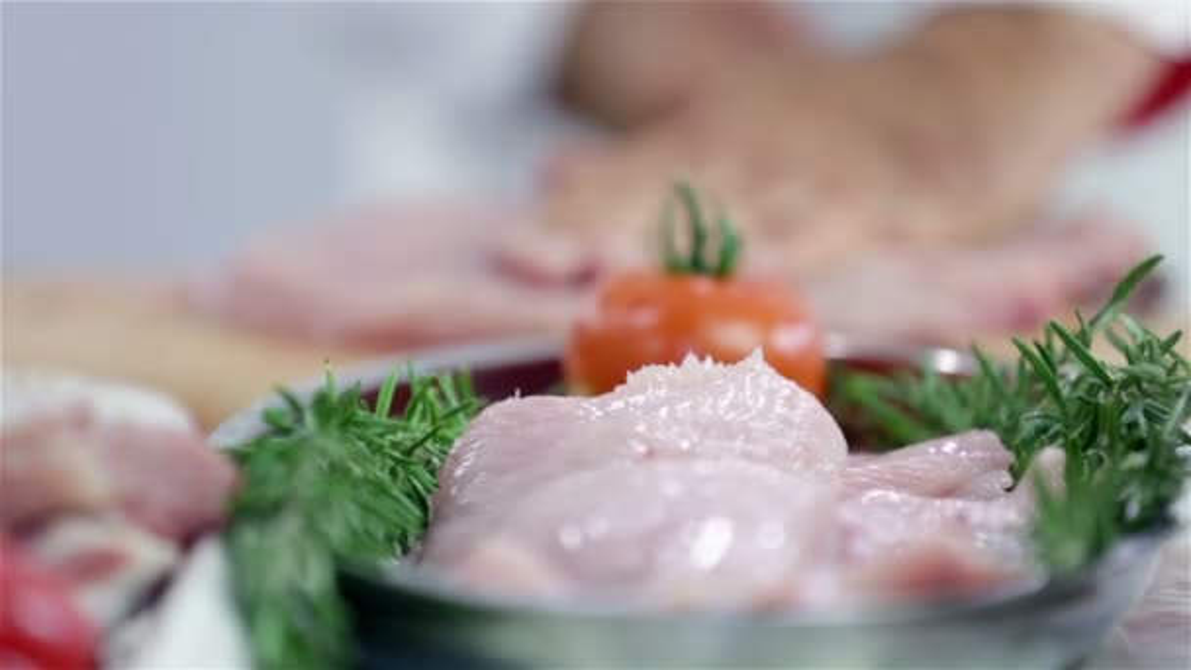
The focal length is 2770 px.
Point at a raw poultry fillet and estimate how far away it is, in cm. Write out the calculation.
Pixel: (719, 500)
Endpoints: (437, 494), (1031, 512)
Span in pixels = √((1031 - 437)² + (512 - 494)²) = 594 px
Real span ≈ 14.7 cm
Distance from the camera = focal length · real span / span in pixels = 2770 · 14.7 / 594 = 68.6 cm
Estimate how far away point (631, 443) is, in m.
0.708
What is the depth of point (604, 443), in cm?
70.9
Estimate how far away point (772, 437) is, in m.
0.725
